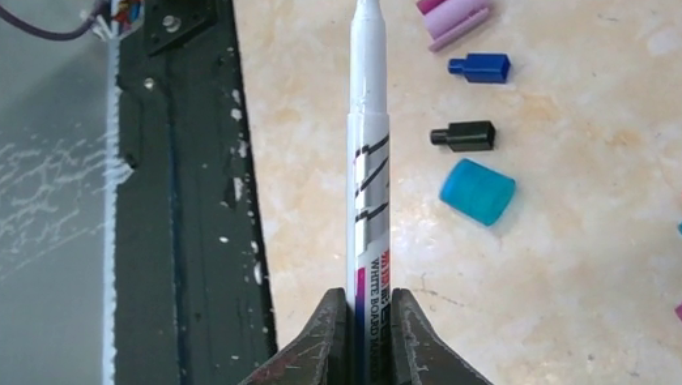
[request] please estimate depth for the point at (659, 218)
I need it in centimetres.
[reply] about 23.9 centimetres
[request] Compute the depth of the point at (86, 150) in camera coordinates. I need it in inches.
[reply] about 18.8 inches
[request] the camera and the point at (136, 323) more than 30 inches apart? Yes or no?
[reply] no
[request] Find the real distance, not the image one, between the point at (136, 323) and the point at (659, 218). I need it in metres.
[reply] about 0.312 metres
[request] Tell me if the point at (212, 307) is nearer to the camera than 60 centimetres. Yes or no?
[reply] yes
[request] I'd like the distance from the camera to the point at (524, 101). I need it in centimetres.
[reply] about 29.7 centimetres
